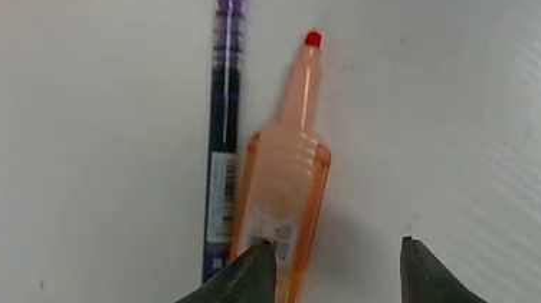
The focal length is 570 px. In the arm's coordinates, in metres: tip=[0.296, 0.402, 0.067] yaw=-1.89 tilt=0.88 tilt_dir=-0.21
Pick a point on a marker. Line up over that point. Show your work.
Marker: at (230, 19)
Spot straight below the gripper: (356, 239)
Gap right in the picture ~ -0.037 m
Gap up in the picture ~ 0.071 m
Picture right, in the arm's axes = (cos(yaw), sin(yaw)) = (cos(-1.89), sin(-1.89)) = (-0.314, -0.949)
Picture up, in the arm's axes = (-sin(yaw), cos(yaw)) = (0.949, -0.314)
Move = gap right * picture right + gap up * picture up = -0.037 * (-0.314, -0.949) + 0.071 * (0.949, -0.314) = (0.079, 0.013) m
New position = tip + move = (0.296, 0.402) + (0.079, 0.013) = (0.375, 0.415) m
Distance to move = sqrt(0.079**2 + 0.013**2) = 0.080 m
Lined up before moving (within 0.02 m)? 0.080 >= 0.02, so no
